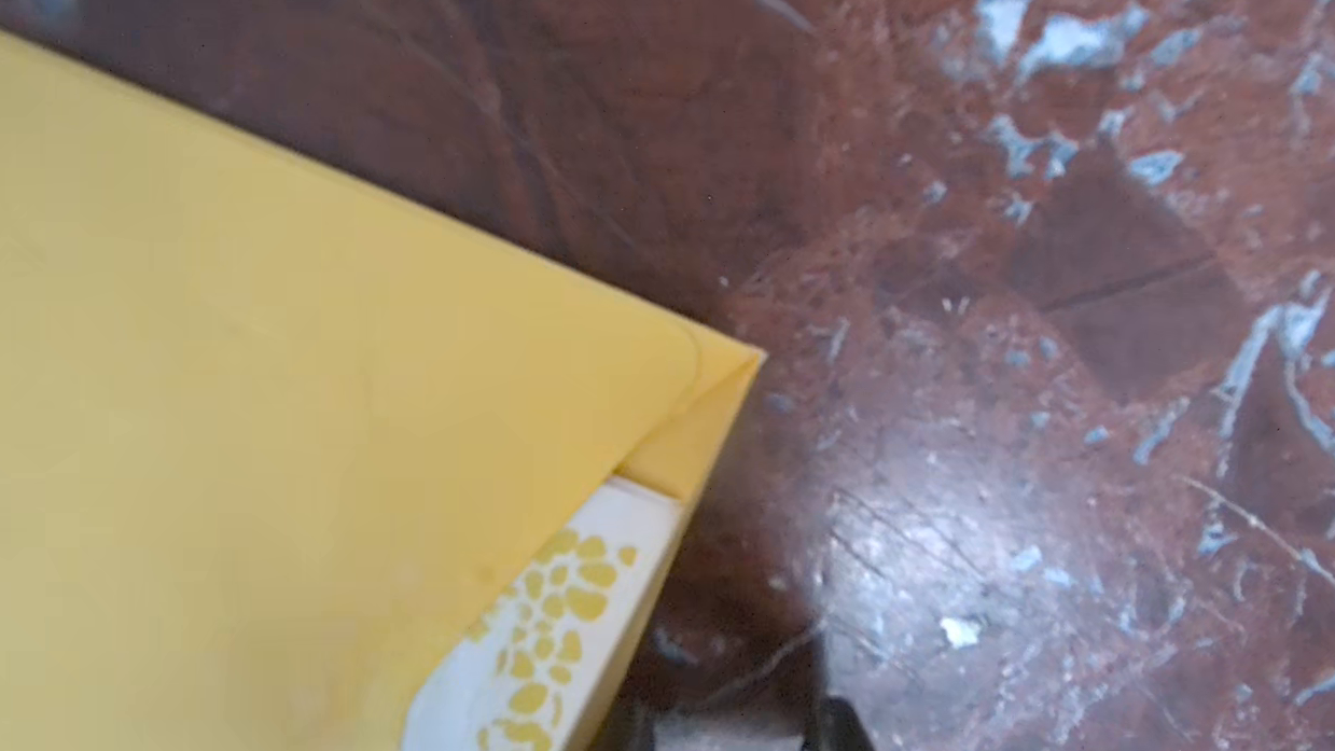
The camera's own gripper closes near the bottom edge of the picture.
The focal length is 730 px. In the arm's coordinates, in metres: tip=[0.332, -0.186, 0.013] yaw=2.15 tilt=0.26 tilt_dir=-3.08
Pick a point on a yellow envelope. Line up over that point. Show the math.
Yellow envelope: at (156, 428)
Where the gripper would land: (727, 719)
Error right in the picture ≈ -0.061 m
Error up in the picture ≈ 0.044 m
Picture right, in the arm's axes = (cos(yaw), sin(yaw)) = (cos(2.15), sin(2.15)) = (-0.547, 0.837)
Picture up, in the arm's axes = (-sin(yaw), cos(yaw)) = (-0.837, -0.547)
Move = error right · picture right + error up · picture up = -0.061 · (-0.547, 0.837) + 0.044 · (-0.837, -0.547) = (-0.003, -0.075) m
Goal = tip + move = (0.332, -0.186) + (-0.003, -0.075) = (0.329, -0.261) m
Length of the move = √((-0.003)² + (-0.075)²) = 0.075 m
Lined up before the move (within 0.02 m)? 0.075 ≥ 0.02, so no
